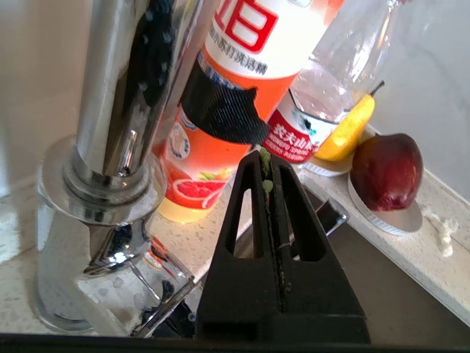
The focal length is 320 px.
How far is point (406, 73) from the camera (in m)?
0.367
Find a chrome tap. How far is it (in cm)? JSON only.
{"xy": [116, 122], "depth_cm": 9.1}
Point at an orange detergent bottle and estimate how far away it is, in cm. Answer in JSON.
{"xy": [208, 154], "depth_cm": 19.2}
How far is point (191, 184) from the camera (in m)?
0.212
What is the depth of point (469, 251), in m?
0.403
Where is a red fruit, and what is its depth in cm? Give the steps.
Pixel: (386, 171)
Endpoints: (383, 135), (389, 210)
Apparent size = √((389 − 383)² + (210 − 135)²) = 75 px
True size ≈ 8.5 cm
Depth = focal length × true size / apparent size = 320 × 8.5 / 75 = 36.3 cm
